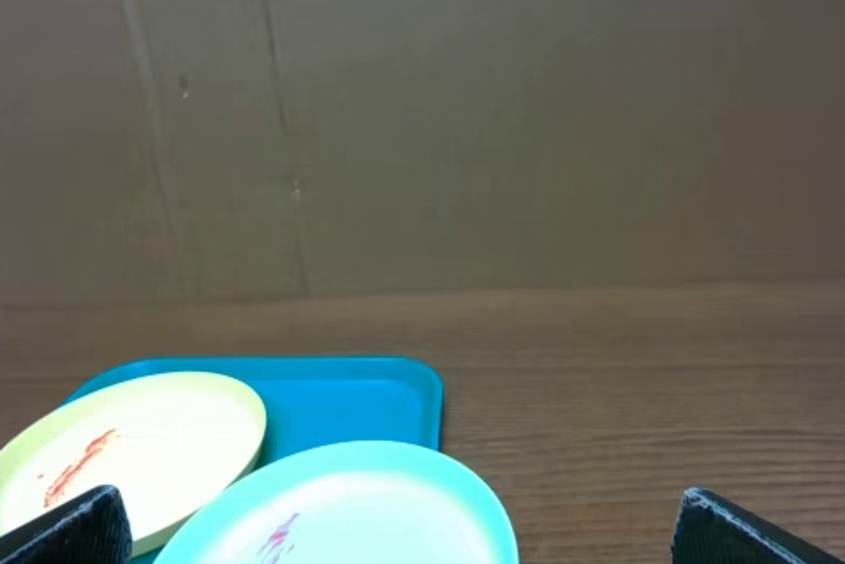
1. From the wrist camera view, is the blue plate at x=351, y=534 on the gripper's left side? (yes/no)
Yes
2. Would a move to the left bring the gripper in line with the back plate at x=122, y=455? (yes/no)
Yes
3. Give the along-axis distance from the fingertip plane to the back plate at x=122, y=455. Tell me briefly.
Around 25.1 centimeters forward.
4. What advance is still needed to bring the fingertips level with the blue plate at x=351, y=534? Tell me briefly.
Looks like 16.6 centimeters.
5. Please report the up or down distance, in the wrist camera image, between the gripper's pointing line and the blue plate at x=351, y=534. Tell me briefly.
17.5 centimeters down in the tool frame.
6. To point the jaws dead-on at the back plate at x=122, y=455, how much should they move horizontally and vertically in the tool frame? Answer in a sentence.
It's 19.7 centimeters left and 19.0 centimeters down in the gripper's frame.
